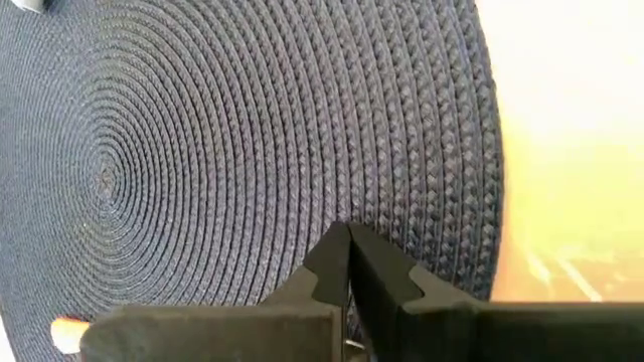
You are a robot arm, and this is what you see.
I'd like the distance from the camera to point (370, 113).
10.1 cm
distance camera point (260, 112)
12.0 cm
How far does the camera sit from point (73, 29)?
16.4 cm
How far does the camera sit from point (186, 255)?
13.8 cm
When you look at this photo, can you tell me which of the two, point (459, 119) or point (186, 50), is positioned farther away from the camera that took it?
Point (186, 50)
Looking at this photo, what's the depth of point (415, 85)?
9.5 cm
